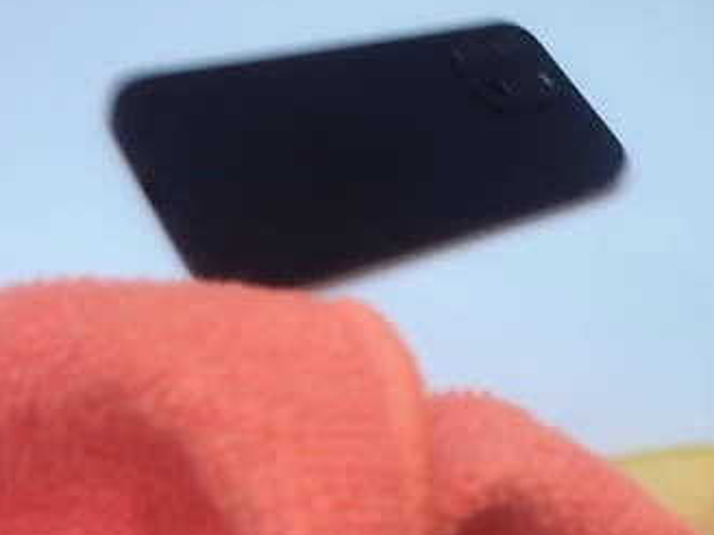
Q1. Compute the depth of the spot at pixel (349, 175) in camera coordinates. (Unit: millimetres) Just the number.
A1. 297

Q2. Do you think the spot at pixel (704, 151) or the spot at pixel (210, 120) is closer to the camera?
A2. spot at pixel (210, 120)

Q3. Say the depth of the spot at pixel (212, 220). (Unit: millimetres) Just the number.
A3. 272

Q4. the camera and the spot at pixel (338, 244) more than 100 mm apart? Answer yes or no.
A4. Yes.

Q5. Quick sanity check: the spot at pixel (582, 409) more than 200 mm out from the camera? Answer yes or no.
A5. Yes.

